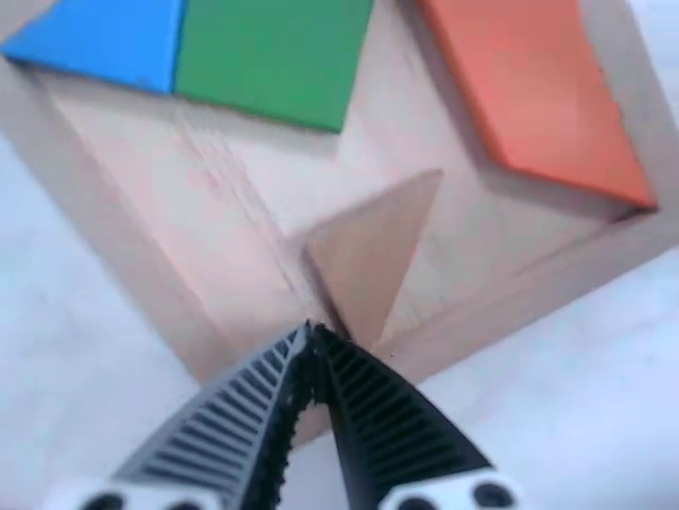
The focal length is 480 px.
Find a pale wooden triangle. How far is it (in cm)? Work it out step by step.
Location: (370, 260)
Endpoints: (316, 225), (410, 262)
Span in the image = √((410 - 316)² + (262 - 225)²) = 101 px
Physical span ≈ 2.5 cm
Distance from the camera = focal length × physical span / span in the image = 480 × 2.5 / 101 = 11.9 cm
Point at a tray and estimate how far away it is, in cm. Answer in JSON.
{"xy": [80, 198], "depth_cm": 10.8}
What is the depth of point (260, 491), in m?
0.082
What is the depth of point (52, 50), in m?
0.097
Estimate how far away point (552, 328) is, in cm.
12.6
